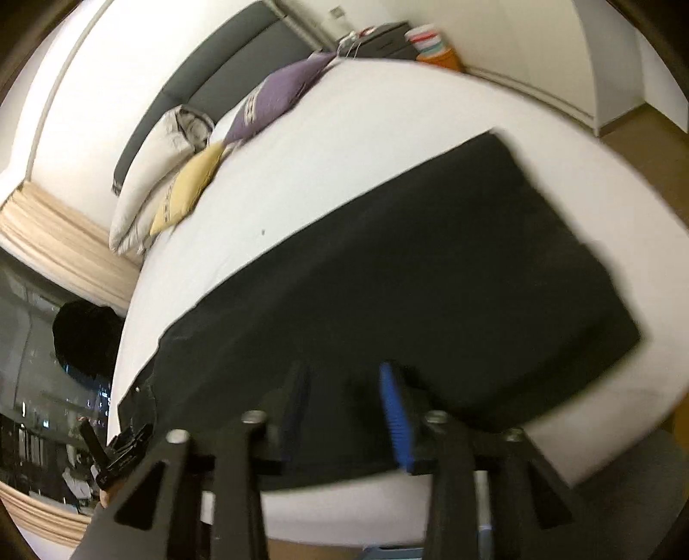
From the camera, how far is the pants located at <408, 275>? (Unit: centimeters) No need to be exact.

15

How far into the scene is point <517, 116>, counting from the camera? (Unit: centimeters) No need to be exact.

16

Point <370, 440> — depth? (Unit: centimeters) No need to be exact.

12

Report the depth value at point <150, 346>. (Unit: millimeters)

493

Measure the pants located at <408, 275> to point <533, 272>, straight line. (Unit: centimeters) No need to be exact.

7

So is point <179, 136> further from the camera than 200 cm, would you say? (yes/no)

No

